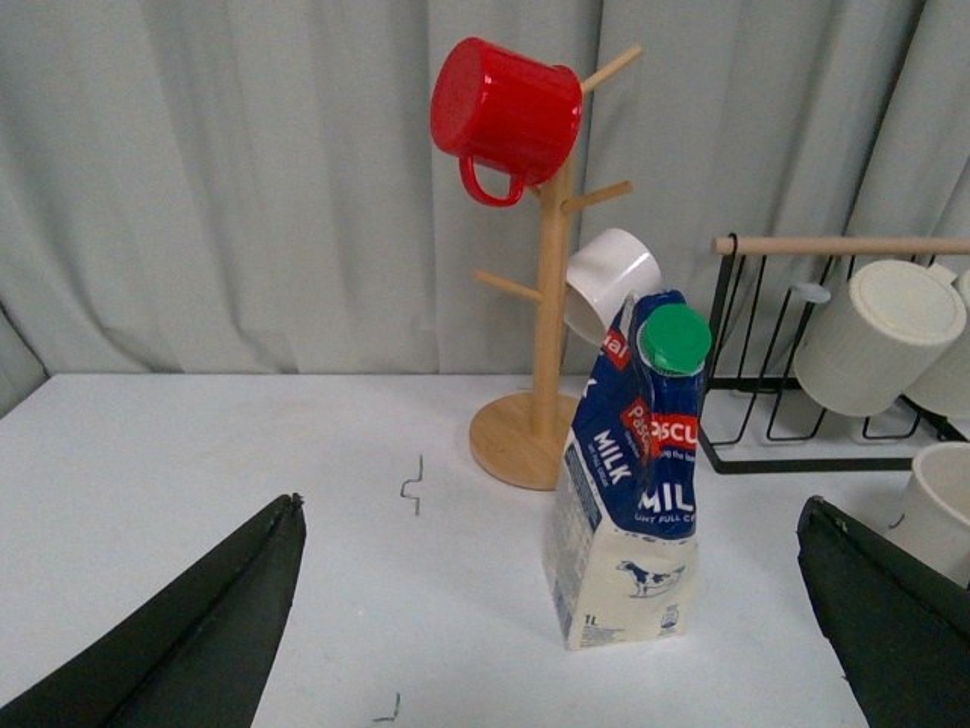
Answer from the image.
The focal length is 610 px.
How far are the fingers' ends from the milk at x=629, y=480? I'd put it at 8.4 inches.
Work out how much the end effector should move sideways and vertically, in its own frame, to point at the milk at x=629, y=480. It's 2.5 inches to the right and 5.0 inches down in the gripper's frame.
